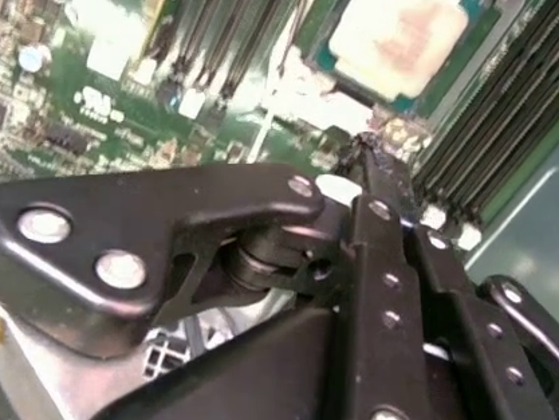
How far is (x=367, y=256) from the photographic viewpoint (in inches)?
3.94

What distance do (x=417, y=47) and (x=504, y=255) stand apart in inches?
4.03

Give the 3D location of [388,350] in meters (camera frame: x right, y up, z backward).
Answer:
(0.016, -0.021, -0.077)

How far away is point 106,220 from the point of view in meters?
0.08

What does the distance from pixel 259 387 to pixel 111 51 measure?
0.609 ft

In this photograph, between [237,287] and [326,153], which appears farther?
[326,153]

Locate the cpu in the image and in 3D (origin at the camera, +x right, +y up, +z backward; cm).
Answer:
[408,23], at (4.9, 7.1, -19.8)

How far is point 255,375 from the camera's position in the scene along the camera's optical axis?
73 millimetres

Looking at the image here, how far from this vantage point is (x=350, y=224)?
0.12 meters

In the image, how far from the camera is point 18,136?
0.24 metres

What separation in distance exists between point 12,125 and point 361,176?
6.62 inches

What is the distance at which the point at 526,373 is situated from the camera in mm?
86

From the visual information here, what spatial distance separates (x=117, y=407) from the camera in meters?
0.06

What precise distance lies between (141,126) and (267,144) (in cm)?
5.5

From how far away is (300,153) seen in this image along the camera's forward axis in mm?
240

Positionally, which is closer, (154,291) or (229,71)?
(154,291)

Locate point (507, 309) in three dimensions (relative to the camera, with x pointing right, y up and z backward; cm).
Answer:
(5.1, -2.2, -11.3)

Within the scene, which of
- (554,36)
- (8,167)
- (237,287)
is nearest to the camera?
(237,287)
